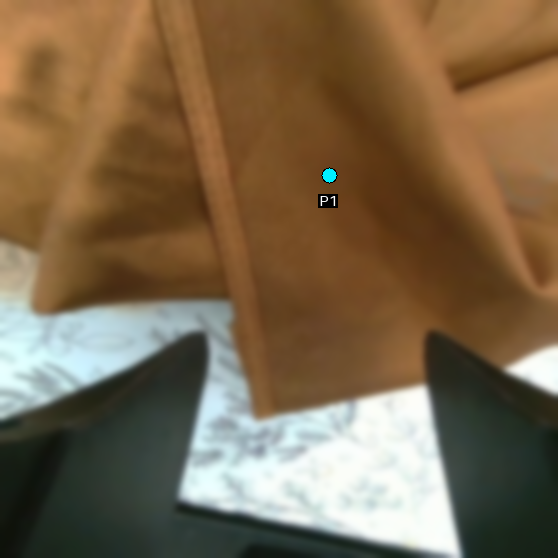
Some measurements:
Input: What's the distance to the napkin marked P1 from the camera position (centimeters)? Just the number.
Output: 13.2
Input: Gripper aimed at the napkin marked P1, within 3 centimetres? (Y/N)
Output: N
